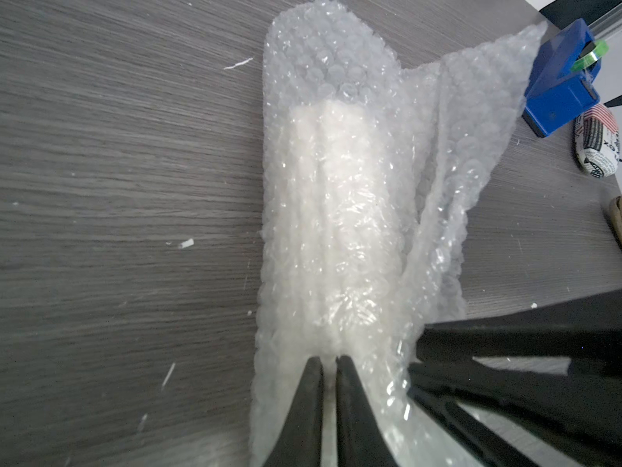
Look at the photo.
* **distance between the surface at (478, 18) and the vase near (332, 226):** 43.4 cm
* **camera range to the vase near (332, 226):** 10.9 cm
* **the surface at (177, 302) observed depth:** 12.9 cm
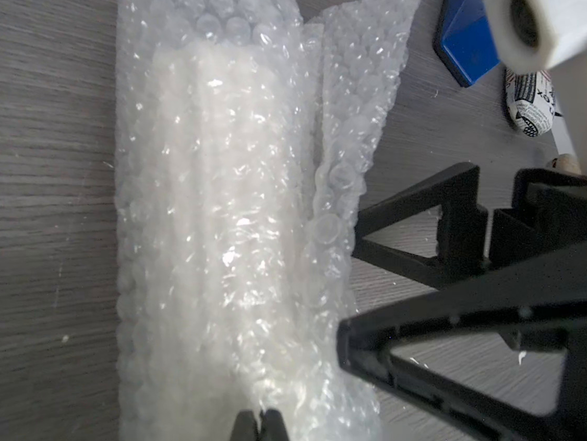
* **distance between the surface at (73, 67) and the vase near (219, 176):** 10.1 cm
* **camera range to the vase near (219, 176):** 10.3 cm
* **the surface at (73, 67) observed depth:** 14.6 cm
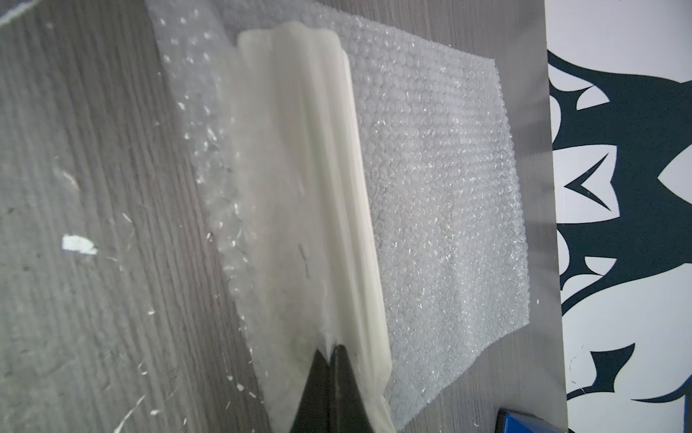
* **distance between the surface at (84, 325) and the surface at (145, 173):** 6.2 cm
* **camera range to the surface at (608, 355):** 43.4 cm
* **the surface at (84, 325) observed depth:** 9.8 cm
